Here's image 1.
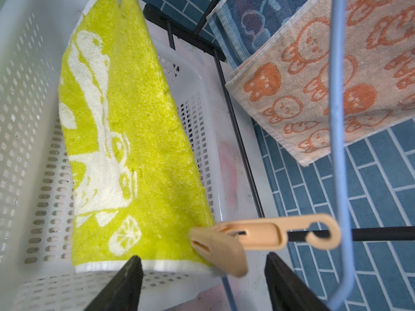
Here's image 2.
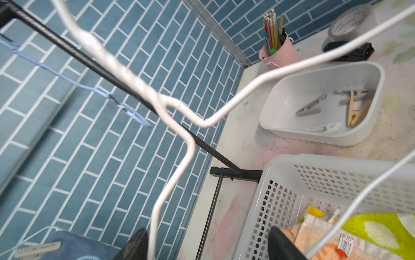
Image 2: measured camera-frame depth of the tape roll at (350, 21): 44.6 cm.
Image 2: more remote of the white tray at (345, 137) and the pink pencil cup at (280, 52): The pink pencil cup.
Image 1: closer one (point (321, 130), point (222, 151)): Point (321, 130).
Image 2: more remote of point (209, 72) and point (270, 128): Point (209, 72).
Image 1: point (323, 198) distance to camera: 49.1 cm.
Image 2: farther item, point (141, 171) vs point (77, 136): Point (141, 171).
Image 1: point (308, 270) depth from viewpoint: 49.0 cm.
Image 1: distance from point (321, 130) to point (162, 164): 32.5 cm.
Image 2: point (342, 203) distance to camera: 29.0 cm.
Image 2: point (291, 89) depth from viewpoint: 48.6 cm.
